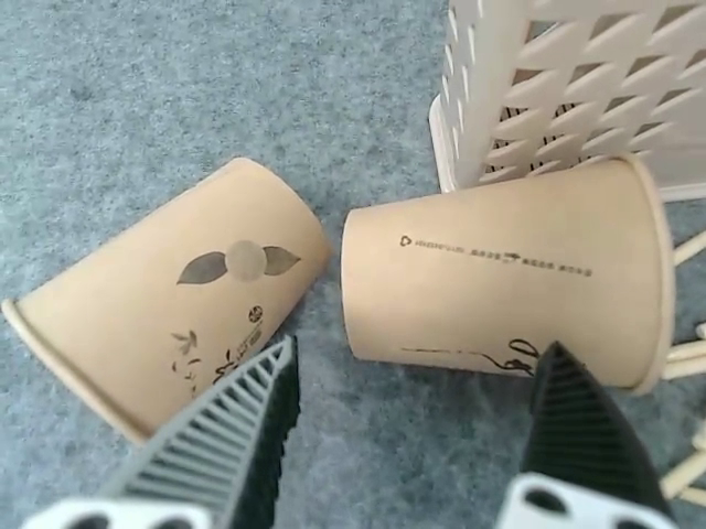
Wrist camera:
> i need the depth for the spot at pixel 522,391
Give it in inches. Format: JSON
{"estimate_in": 6.6}
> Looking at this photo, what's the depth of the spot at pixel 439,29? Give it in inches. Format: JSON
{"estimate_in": 8.9}
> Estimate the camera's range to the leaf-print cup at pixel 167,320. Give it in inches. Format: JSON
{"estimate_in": 5.3}
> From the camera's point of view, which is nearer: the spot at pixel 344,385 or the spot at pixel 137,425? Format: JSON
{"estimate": "spot at pixel 137,425"}
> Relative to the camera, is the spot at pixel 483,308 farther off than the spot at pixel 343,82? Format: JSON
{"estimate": false}
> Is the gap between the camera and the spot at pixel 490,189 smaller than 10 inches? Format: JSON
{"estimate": true}
